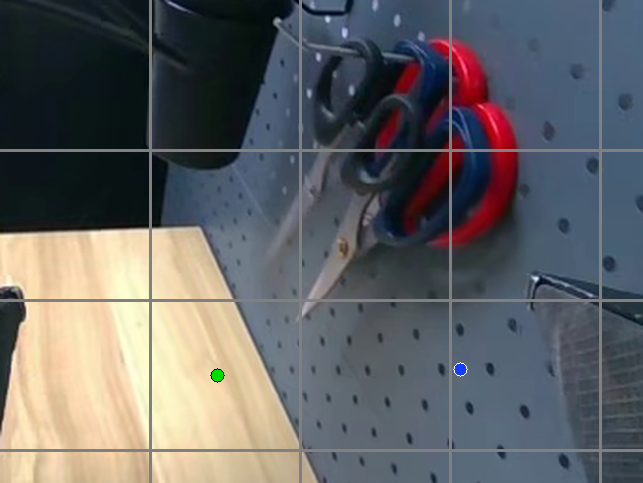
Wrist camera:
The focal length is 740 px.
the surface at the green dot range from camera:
507 mm
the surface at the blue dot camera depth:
326 mm
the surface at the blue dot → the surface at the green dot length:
227 mm
